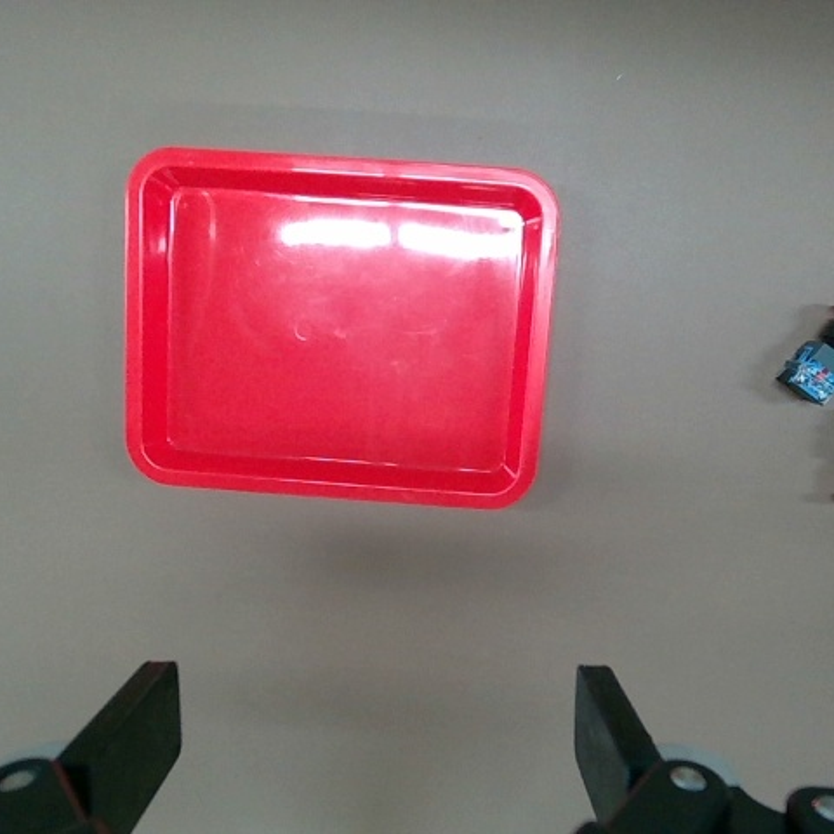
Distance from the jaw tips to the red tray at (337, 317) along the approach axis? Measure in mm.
397 mm

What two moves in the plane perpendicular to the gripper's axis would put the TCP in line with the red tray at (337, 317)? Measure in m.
left: 0.06 m; up: 0.12 m

